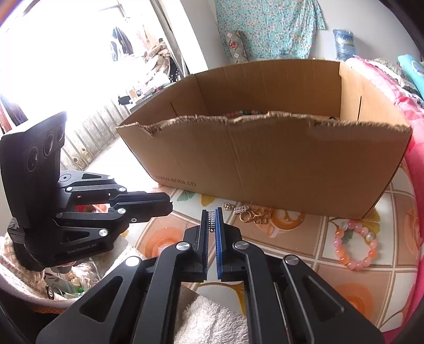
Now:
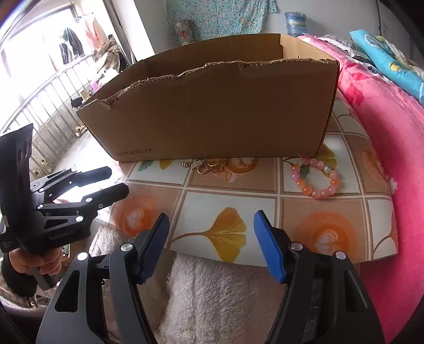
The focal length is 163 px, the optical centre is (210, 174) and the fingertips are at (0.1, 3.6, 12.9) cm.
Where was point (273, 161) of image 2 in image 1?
[319, 220]
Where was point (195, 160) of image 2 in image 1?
[239, 204]
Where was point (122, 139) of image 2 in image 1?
[163, 166]
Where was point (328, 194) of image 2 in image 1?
[363, 265]
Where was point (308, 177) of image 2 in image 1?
[349, 244]
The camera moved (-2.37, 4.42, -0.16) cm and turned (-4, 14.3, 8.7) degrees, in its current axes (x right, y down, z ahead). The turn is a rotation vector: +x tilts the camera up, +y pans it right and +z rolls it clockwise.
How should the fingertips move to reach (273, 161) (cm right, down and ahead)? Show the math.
Same point in image 1: (319, 220)
Lens distortion: too large to triangulate
Depth ≈ 17.2 cm
Right of the camera ≈ 7.1 cm
Down from the camera ≈ -1.5 cm
From the fingertips = (right, down, depth) - fingertips = (7.1, -1.5, 17.2) - (0.1, 3.6, 12.9) = (7.0, -5.1, 4.3) cm
If I closed now, would that point be between the fingertips? no
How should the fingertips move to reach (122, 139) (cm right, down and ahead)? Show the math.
Same point in image 1: (163, 166)
Lens distortion: too large to triangulate
Depth ≈ 18.8 cm
Right of the camera ≈ -11.5 cm
Down from the camera ≈ -4.6 cm
From the fingertips = (right, down, depth) - fingertips = (-11.5, -4.6, 18.8) - (0.1, 3.6, 12.9) = (-11.6, -8.2, 5.9) cm
If I closed now, would that point be between the fingertips? no
